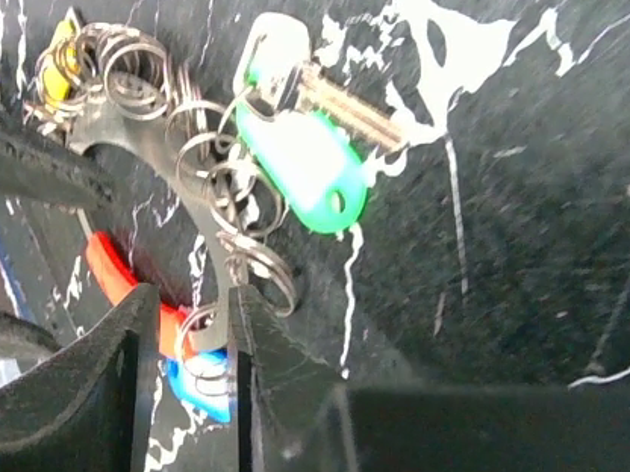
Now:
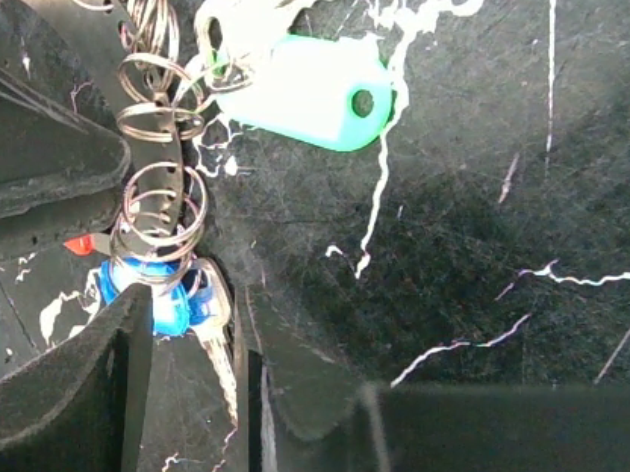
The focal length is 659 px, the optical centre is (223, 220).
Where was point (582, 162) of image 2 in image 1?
[489, 305]
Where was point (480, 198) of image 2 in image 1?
[421, 329]
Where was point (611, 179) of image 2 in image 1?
[511, 322]
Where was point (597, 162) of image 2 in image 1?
[500, 307]
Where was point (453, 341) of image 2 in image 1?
hidden
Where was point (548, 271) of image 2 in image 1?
hidden
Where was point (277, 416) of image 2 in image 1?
on the gripper
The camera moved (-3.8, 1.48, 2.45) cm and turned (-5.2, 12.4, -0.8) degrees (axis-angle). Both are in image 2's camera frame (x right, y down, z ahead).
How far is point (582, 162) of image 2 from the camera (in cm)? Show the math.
Same point in image 1: (489, 305)
Lens distortion: small
With the camera's turn undone = (489, 305) rotated by (5.2, -12.4, 0.8) degrees = (332, 244)
Disparity in x = 332 - 582 = -250 px
Pixels from centre = 332 - 223 = 109 px
Depth = (focal length * move right - pixels from centre * move ahead) / disparity = (659 * (-3.8) - 109 * 2.45) / (-250) = (-2504.2 - 267.05) / (-250) = -2771.25 / (-250) = 11.1 cm
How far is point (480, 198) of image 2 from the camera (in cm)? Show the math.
Same point in image 1: (421, 329)
Lens distortion: small
With the camera's turn undone = (421, 329) rotated by (5.2, -12.4, 0.8) degrees = (270, 267)
Disparity in x = 270 - 480 = -210 px
Pixels from centre = 270 - 223 = 47 px
Depth = (focal length * move right - pixels from centre * move ahead) / disparity = (659 * (-3.8) - 47 * 2.45) / (-210) = (-2504.2 - 115.15) / (-210) = -2619.35 / (-210) = 12.5 cm
